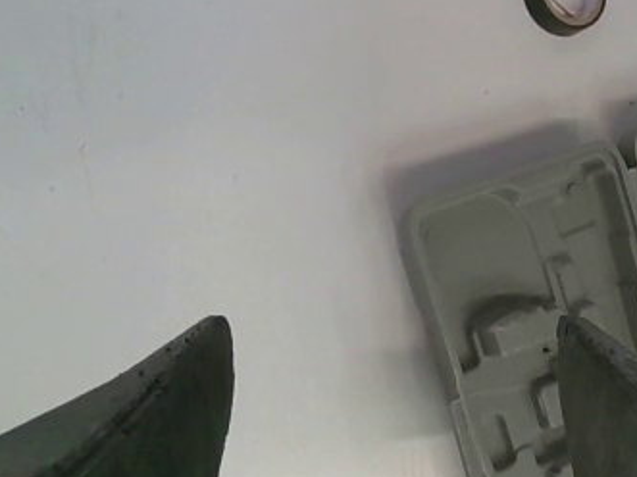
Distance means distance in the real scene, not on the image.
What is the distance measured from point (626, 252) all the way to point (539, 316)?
0.06 m

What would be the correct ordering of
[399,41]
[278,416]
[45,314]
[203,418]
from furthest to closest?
[399,41]
[278,416]
[45,314]
[203,418]

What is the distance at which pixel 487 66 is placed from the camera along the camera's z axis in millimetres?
355

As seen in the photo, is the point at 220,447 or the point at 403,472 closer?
the point at 220,447

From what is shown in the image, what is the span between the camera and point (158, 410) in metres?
0.11

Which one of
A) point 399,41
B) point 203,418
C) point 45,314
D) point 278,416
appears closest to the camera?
point 203,418

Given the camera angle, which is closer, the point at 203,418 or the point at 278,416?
the point at 203,418

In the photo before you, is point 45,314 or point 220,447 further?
point 45,314

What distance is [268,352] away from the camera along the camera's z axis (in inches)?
12.38

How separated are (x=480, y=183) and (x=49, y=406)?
0.19 meters

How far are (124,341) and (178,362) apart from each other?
0.608 feet

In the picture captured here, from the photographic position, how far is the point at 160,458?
0.356ft

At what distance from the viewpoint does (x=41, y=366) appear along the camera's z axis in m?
0.29

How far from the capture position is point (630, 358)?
11.3cm

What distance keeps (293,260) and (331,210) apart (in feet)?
0.09

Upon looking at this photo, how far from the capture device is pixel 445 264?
33.6 centimetres

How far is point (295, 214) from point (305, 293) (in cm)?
3.4

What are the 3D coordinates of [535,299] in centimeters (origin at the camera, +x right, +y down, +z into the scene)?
(10.4, 2.9, 34.9)

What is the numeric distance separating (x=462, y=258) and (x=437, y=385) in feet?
0.19

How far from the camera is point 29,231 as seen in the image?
28.9cm

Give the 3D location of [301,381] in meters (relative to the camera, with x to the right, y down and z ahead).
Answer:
(-0.007, 0.060, 0.318)

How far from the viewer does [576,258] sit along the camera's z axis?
0.36m

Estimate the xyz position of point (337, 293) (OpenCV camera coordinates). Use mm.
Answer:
(9, 24, 325)
